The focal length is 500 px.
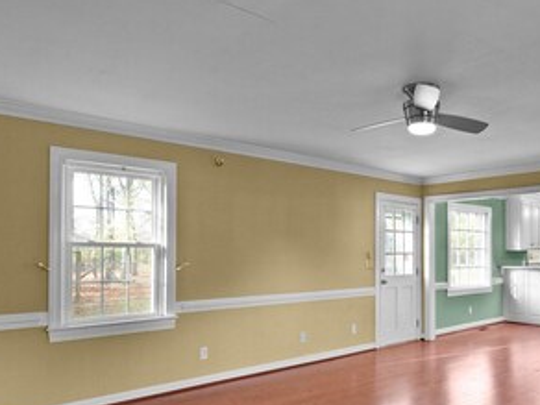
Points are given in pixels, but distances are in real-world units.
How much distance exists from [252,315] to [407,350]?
7.57 feet

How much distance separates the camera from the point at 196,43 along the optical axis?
117 inches

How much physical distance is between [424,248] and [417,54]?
187 inches

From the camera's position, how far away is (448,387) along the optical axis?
439cm

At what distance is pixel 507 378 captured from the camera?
457cm

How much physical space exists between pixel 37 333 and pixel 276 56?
2918mm

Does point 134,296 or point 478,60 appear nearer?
point 478,60

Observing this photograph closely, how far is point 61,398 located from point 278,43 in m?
3.34

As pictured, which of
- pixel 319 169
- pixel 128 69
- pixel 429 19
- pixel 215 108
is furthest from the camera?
pixel 319 169

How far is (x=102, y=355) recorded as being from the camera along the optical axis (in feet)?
15.1

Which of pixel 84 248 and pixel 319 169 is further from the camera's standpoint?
pixel 319 169

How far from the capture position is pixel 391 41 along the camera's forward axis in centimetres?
268

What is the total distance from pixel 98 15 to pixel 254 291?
3329 millimetres

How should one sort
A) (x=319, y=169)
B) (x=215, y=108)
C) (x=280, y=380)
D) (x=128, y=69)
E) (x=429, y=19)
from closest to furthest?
(x=429, y=19) → (x=128, y=69) → (x=215, y=108) → (x=280, y=380) → (x=319, y=169)

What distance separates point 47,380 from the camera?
4350 mm

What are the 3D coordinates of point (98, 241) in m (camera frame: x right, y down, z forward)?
(-1.37, 0.36, 4.67)

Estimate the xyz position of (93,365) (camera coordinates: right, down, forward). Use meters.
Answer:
(-1.41, 1.39, 4.54)

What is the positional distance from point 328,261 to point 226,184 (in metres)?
1.61

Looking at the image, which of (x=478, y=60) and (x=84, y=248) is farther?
(x=84, y=248)

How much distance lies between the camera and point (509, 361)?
17.4 ft

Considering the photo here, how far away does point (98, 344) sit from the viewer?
4.59 meters

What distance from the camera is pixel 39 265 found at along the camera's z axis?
4.40 meters

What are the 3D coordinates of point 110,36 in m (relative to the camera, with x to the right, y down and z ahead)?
(-0.78, -0.85, 2.98)
